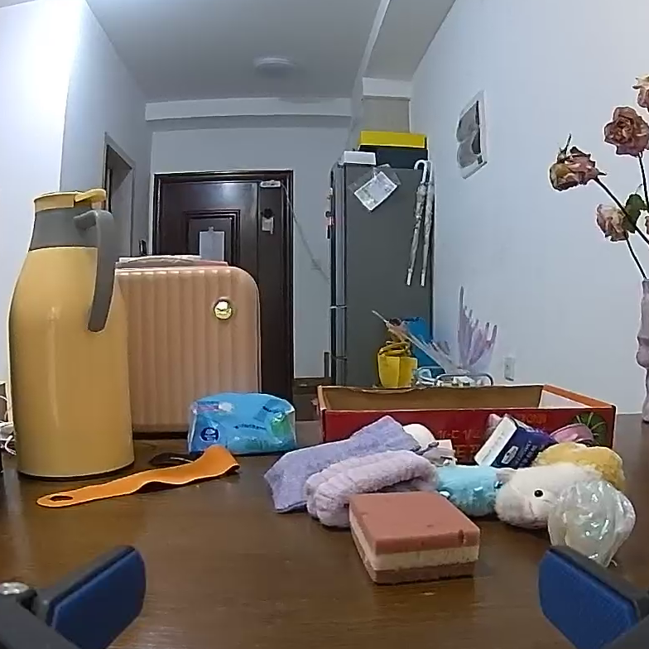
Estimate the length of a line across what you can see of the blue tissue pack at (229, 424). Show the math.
Real size ~ 12.7 cm
Edges: (190, 424), (294, 424)
Size in pixels = 294 - 190 = 104 px
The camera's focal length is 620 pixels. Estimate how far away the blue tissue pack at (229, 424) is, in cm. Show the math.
Depth = focal length * real size / size in pixels = 620 * 12.7 / 104 = 75.7 cm
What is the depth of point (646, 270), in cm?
136.3
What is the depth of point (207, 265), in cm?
85.0
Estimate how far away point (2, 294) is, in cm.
275.4
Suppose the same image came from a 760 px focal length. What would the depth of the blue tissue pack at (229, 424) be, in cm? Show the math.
Depth = focal length * real size / size in pixels = 760 * 12.7 / 104 = 92.8 cm
